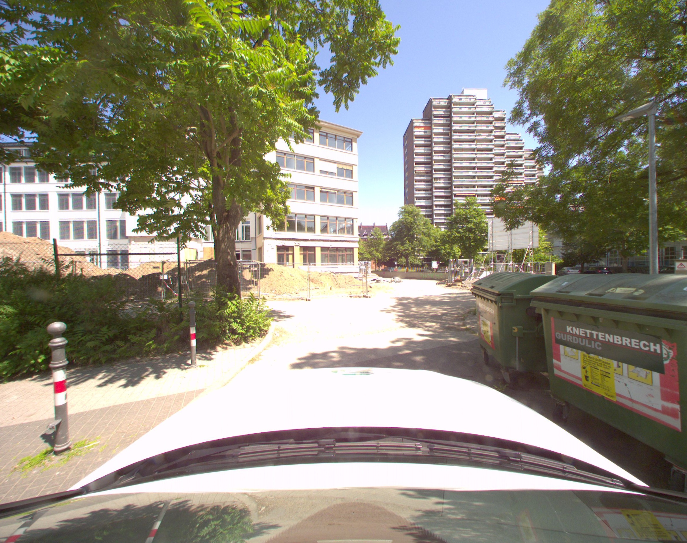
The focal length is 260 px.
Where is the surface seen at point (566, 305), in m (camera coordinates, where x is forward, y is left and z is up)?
(2.33, -1.97, -0.32)

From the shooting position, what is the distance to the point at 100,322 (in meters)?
4.62

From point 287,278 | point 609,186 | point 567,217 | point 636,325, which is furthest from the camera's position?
point 287,278

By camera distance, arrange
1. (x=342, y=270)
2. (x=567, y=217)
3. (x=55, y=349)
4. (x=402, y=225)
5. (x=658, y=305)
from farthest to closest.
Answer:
(x=402, y=225), (x=342, y=270), (x=567, y=217), (x=55, y=349), (x=658, y=305)

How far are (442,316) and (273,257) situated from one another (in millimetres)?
26370

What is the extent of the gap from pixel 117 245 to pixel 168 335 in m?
43.2

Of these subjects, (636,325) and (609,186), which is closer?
(636,325)

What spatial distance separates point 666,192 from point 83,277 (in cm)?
1909

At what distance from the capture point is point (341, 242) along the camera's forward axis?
36.2 meters

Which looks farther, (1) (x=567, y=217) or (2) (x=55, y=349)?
(1) (x=567, y=217)

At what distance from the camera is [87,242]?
3653cm

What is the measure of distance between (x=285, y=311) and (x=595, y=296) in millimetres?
9296

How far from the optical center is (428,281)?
32.7 m

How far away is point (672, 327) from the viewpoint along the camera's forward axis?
1.66 m

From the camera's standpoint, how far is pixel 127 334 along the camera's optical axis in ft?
16.4

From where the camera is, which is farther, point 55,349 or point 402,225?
point 402,225

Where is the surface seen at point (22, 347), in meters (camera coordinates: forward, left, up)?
(4.06, 5.16, -1.21)

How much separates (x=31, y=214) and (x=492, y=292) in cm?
5818

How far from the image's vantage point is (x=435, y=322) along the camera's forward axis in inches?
300

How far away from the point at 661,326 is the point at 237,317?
603 centimetres

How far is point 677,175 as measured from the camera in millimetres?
9338

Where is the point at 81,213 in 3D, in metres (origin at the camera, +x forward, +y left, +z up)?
(36.52, 37.91, 7.89)

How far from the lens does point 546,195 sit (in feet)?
31.5
